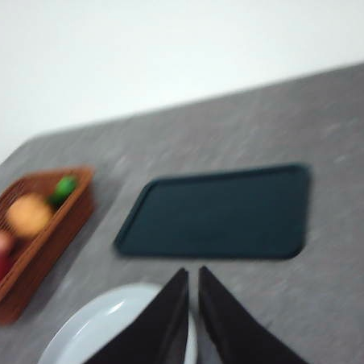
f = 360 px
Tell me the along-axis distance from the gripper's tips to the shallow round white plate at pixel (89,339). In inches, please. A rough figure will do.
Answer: 9in
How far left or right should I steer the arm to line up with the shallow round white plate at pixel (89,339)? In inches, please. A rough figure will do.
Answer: 5in to the left
